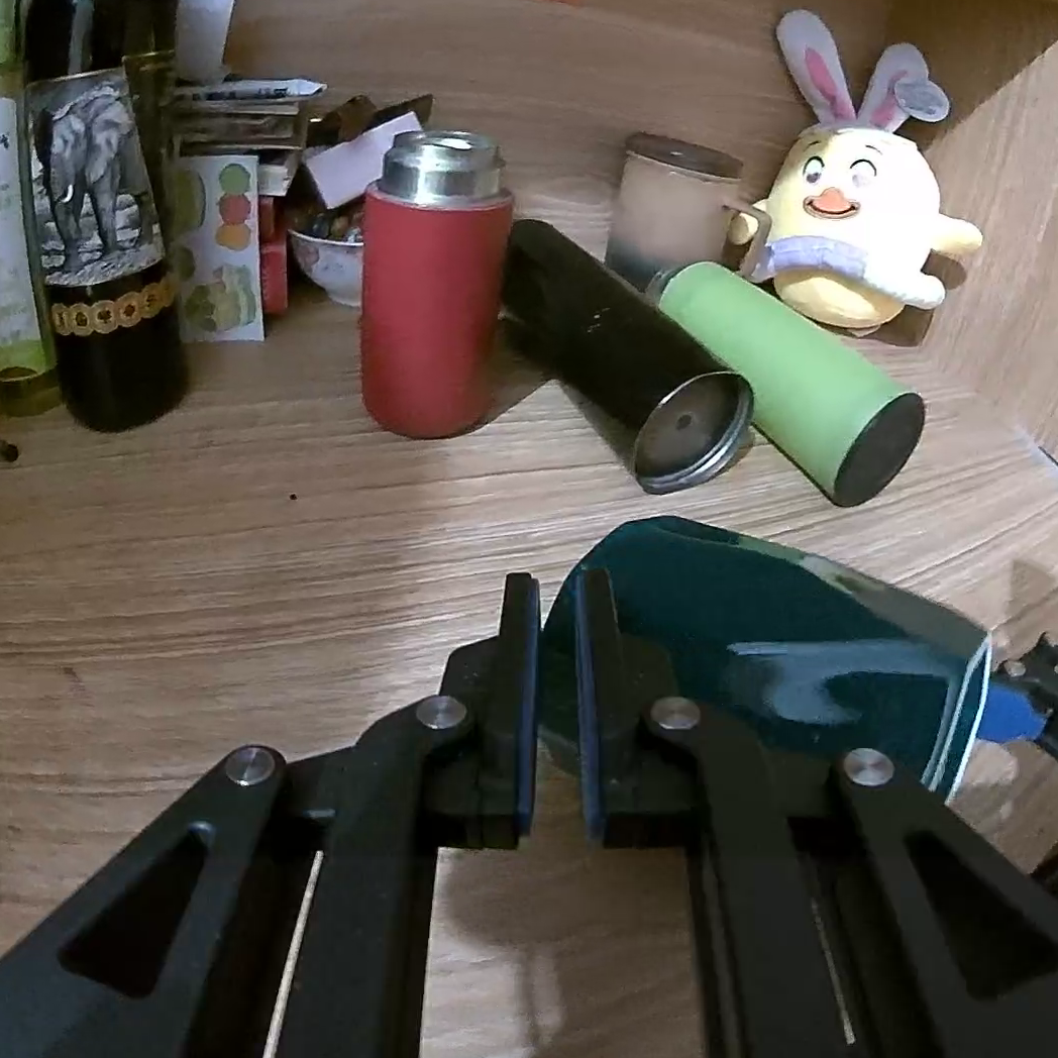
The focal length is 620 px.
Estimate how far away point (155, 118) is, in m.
0.186
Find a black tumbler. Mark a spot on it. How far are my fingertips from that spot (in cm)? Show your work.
Where the fingertips would meet: pixel (559, 598), depth: about 13.1 cm
Black tumbler: pixel (621, 358), depth: about 26.2 cm
Ahead = object depth - fingertip depth = 26.2 - 13.1 = 13.1 cm
Right of the fingertips: about 2.6 cm
Down from the fingertips: about -6.8 cm
Straight-line distance = sqrt(ahead^2 + right^2 + down^2) = sqrt(13.1^2 + 2.6^2 + (-6.8)^2) = 15.0 cm
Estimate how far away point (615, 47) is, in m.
0.406
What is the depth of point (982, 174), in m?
0.410
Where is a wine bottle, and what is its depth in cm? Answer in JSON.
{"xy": [102, 186], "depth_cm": 17.7}
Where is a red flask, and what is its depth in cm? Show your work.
Pixel: (435, 287)
Edges: (361, 278), (501, 290)
Size in the image = sqrt((501 - 361)^2 + (290 - 278)^2) = 141 px
True size: about 5.8 cm
Depth = focal length * true size / size in the image = 620 * 5.8 / 141 = 25.5 cm
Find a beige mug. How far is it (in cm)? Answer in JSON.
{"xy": [672, 208], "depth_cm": 41.5}
